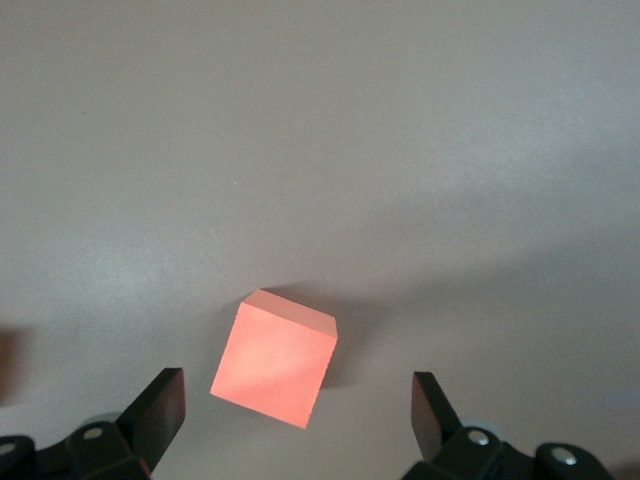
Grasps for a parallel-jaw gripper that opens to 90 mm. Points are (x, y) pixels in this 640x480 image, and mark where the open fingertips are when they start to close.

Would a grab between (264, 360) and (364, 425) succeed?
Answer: No

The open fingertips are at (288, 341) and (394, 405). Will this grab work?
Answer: No

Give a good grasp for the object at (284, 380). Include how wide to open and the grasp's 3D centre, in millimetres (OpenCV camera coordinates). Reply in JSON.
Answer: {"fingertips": [[221, 329], [338, 372]], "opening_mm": 85, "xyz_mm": [-29, 73, 264]}

